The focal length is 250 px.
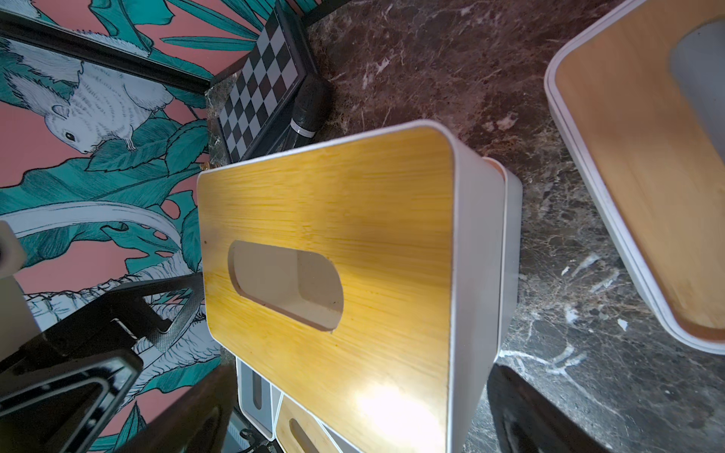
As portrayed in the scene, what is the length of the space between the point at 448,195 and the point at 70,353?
0.25m

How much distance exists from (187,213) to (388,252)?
0.72 m

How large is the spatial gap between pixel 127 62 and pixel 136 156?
0.580 ft

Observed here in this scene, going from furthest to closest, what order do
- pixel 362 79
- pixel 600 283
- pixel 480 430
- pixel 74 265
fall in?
1. pixel 74 265
2. pixel 362 79
3. pixel 480 430
4. pixel 600 283

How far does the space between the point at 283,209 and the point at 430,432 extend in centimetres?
11.0

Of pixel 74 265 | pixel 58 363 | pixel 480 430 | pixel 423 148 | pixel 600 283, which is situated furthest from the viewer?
pixel 74 265

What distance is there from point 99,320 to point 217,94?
537 mm

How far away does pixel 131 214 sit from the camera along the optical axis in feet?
1.86

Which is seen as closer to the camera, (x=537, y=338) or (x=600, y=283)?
(x=600, y=283)

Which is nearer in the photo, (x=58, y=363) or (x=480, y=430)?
(x=58, y=363)

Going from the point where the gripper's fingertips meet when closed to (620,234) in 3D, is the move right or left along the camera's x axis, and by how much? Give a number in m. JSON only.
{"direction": "right", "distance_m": 0.153}

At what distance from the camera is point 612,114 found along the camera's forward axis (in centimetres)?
14.6

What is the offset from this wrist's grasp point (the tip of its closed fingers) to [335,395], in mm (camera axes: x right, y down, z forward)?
(-11, 21, 24)

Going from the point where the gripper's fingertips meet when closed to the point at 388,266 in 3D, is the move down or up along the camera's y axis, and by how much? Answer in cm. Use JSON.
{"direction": "up", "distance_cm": 3.9}

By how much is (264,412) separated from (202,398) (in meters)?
0.47

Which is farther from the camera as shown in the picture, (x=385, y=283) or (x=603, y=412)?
(x=603, y=412)

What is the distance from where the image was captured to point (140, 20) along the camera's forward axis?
42.0 cm

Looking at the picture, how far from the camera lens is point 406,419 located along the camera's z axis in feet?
0.31

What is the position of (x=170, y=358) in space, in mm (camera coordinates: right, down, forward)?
(-481, 298, 648)

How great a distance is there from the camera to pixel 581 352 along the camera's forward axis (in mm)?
210

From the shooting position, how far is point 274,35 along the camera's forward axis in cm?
36.6

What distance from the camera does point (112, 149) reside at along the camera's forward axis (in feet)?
1.75

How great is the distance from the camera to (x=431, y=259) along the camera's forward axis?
0.275 feet

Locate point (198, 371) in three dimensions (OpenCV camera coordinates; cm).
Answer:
(-44.5, 35.7, 70.2)

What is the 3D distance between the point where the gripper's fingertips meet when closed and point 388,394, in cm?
1.4

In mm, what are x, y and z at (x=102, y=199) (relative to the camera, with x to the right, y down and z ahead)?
(-534, -66, 528)

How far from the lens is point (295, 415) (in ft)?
1.25
